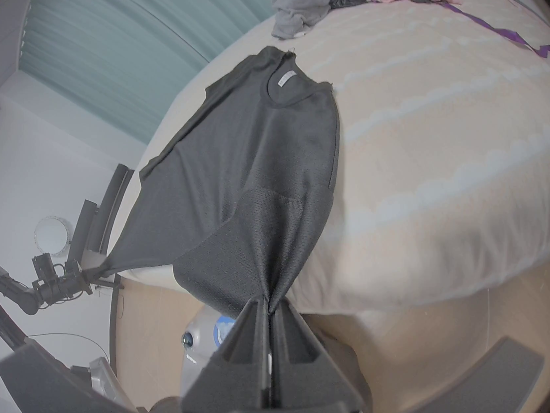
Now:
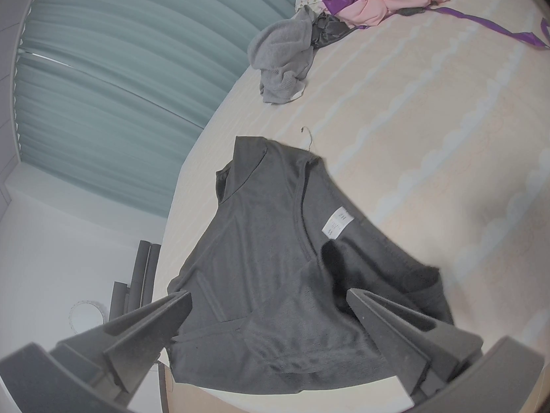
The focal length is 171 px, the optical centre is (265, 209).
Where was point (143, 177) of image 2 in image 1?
[136, 99]
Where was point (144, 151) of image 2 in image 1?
[144, 72]
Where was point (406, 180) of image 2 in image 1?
[350, 76]
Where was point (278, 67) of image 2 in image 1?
[292, 9]
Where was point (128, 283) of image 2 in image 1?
[98, 204]
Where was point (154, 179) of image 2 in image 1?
[146, 104]
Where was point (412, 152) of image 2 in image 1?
[361, 64]
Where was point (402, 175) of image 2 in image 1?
[349, 74]
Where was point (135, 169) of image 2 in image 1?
[129, 90]
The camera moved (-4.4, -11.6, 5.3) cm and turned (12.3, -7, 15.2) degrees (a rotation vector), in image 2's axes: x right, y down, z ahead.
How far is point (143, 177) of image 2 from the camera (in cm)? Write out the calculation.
In image 1: (136, 99)
Lens distortion: too large to triangulate
Estimated depth: about 185.4 cm
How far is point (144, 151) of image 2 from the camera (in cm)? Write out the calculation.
In image 1: (144, 72)
Lens distortion: too large to triangulate
Estimated depth: about 158.4 cm
